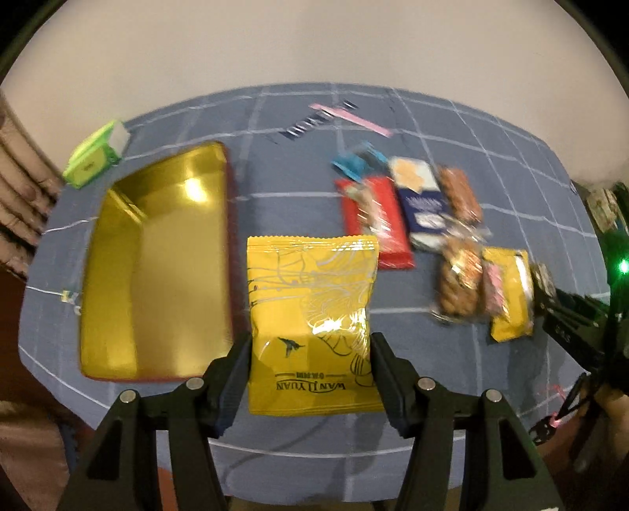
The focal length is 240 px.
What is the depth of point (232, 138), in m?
0.294
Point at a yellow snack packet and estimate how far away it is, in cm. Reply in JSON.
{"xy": [309, 286], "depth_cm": 10.8}
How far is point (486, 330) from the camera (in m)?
0.183
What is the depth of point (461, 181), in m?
0.230
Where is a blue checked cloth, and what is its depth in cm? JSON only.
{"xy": [274, 460], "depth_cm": 15.1}
